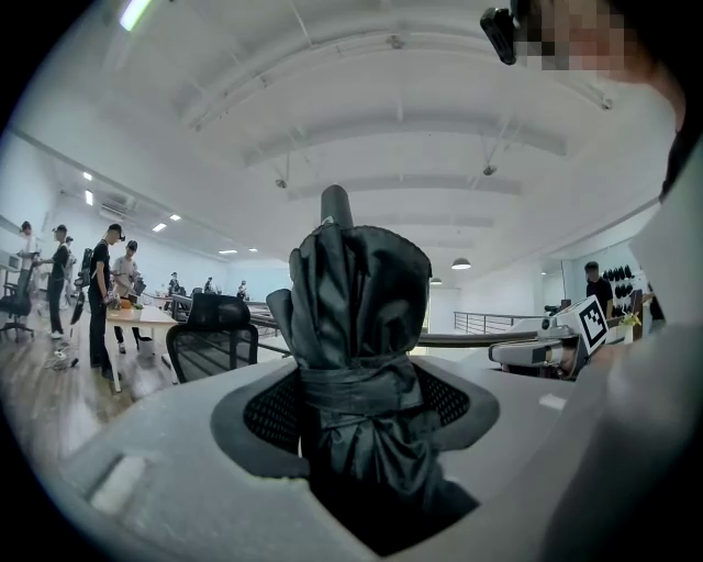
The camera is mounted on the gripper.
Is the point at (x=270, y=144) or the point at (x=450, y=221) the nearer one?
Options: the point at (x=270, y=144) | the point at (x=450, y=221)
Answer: the point at (x=270, y=144)
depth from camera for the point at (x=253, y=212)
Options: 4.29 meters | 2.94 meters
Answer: 2.94 meters
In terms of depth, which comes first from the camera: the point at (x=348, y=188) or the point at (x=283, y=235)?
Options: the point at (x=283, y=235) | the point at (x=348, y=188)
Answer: the point at (x=348, y=188)
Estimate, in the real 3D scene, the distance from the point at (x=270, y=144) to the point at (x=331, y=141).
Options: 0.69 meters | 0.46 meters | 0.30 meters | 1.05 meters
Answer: 1.05 meters
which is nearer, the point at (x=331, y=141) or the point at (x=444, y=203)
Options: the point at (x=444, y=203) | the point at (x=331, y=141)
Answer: the point at (x=331, y=141)
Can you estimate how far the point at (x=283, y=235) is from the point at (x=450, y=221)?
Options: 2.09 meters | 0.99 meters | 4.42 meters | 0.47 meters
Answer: 4.42 meters
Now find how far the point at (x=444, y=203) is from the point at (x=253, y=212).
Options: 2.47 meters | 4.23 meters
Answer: 4.23 meters
